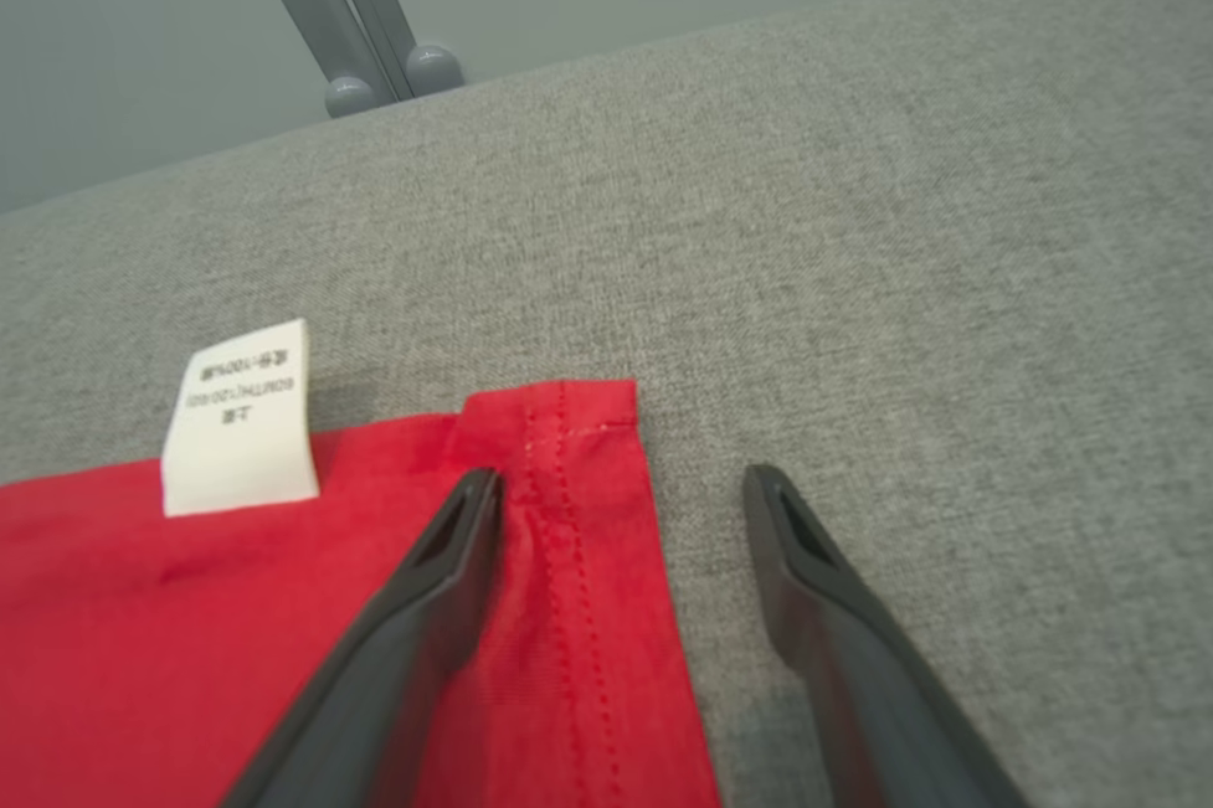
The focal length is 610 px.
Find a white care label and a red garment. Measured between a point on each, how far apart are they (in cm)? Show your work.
White care label: pixel (236, 451), depth ≈ 10.3 cm
Red garment: pixel (66, 643), depth ≈ 9.9 cm
Gap across the image ≈ 4.3 cm
Depth gap = 10.3 - 9.9 = 0.4 cm
Straight-line distance = sqrt(gap across the image^2 + depth gap^2) = sqrt(4.3^2 + 0.4^2) = 4.3 cm
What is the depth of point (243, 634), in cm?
9.6
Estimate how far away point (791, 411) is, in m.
0.103
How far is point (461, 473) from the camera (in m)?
0.105
